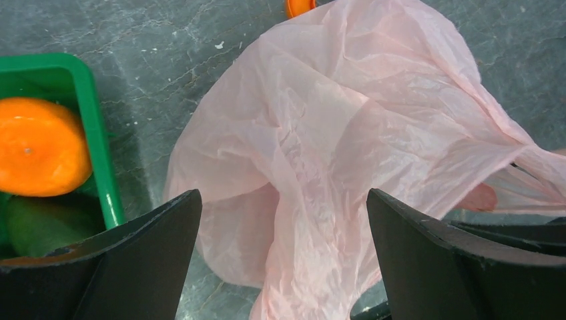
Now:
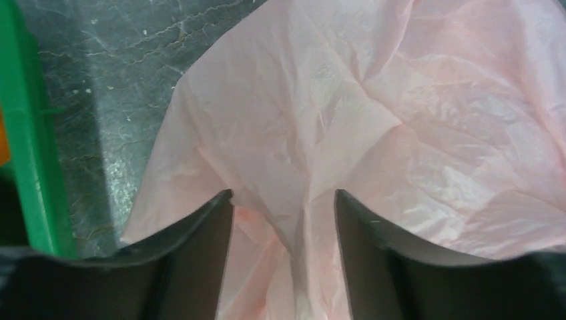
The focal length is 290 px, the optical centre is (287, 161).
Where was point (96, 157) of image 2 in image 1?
[143, 168]
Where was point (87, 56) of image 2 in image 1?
[134, 100]
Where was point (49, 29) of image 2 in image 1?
[110, 87]
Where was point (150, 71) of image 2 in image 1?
[175, 104]
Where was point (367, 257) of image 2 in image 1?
on the gripper
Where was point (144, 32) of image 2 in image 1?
[169, 79]
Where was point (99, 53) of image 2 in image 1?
[141, 97]
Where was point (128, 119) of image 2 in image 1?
[162, 138]
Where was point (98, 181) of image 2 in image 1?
[145, 186]
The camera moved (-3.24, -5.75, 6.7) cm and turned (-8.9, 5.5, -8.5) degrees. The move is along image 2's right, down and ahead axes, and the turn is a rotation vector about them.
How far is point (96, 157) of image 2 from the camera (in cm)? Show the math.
Match in image 1: (143, 168)
Lens distortion: small
Corrected for the turn = (143, 168) rotated by (8.9, -5.5, 8.5) degrees = (108, 97)
Parallax in y = 97 - 157 = -60 px
Pixels from centre = 97 - 161 = -64 px
Depth = (focal length * move down - pixels from centre * move ahead) / parallax = (290 * (-5.75) - (-64) * 6.7) / (-60) = (-1667.5 - (-428.8)) / (-60) = -1238.7 / (-60) = 20.6 cm
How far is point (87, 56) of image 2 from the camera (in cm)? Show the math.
Match in image 1: (134, 100)
Lens distortion: small
Corrected for the turn = (134, 100) rotated by (8.9, -5.5, 8.5) degrees = (102, 19)
Parallax in y = 19 - 56 = -37 px
Pixels from centre = 19 - 161 = -142 px
Depth = (focal length * move down - pixels from centre * move ahead) / parallax = (290 * (-5.75) - (-142) * 6.7) / (-37) = (-1667.5 - (-951.4)) / (-37) = -716.1 / (-37) = 19.4 cm
